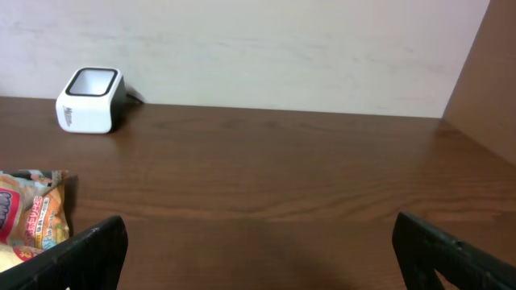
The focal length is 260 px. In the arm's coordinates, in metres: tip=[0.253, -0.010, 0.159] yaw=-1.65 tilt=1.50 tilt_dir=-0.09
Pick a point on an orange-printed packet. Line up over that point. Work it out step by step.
Orange-printed packet: pixel (33, 221)
Going straight down, the gripper lands: below the picture
Offset right in the picture ~ -0.211 m
Offset up in the picture ~ 0.120 m
Picture right, in the arm's axes = (cos(yaw), sin(yaw)) = (cos(-1.65), sin(-1.65)) = (-0.079, -0.997)
Picture up, in the arm's axes = (-sin(yaw), cos(yaw)) = (0.997, -0.079)
Move = offset right * picture right + offset up * picture up = -0.211 * (-0.079, -0.997) + 0.120 * (0.997, -0.079) = (0.136, 0.201) m
New position = tip + move = (0.253, -0.010) + (0.136, 0.201) = (0.389, 0.191) m
Distance to move = sqrt(0.136**2 + 0.201**2) = 0.243 m
Lined up before moving (within 0.02 m)? 0.243 >= 0.02, so no
